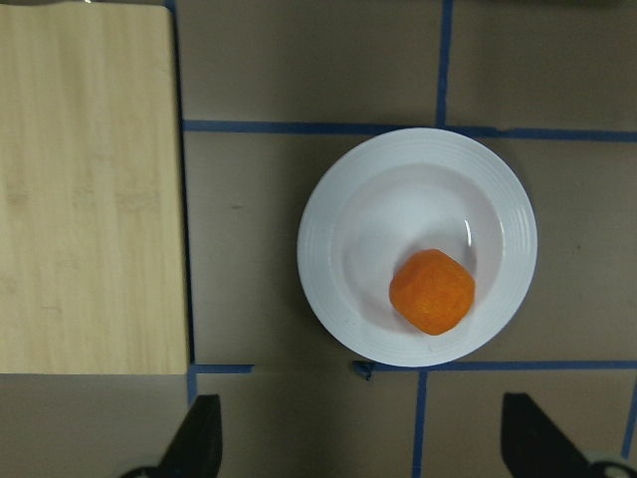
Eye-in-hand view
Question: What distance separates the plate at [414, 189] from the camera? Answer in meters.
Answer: ~0.44 m

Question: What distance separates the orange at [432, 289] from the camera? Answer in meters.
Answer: ~0.40 m

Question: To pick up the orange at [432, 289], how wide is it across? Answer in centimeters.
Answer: ~7 cm

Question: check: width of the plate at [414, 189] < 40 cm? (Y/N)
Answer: Y

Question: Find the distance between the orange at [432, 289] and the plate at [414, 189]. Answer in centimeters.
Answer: ~10 cm

